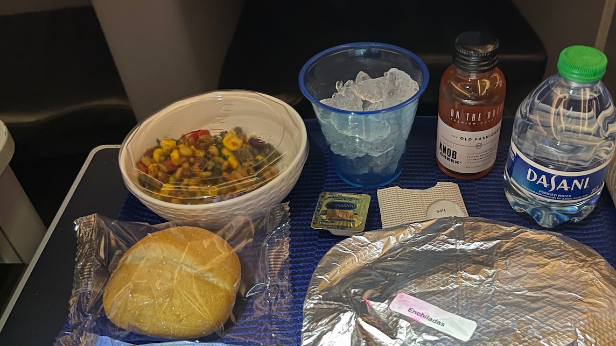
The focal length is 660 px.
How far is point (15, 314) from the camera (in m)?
0.426
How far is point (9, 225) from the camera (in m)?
0.500
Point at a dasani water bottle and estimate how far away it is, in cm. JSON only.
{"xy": [562, 141], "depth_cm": 44.0}
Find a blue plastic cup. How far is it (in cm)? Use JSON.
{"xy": [362, 131], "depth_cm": 43.6}
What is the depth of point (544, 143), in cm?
44.0
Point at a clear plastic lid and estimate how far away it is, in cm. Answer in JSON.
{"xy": [207, 148], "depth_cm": 45.2}
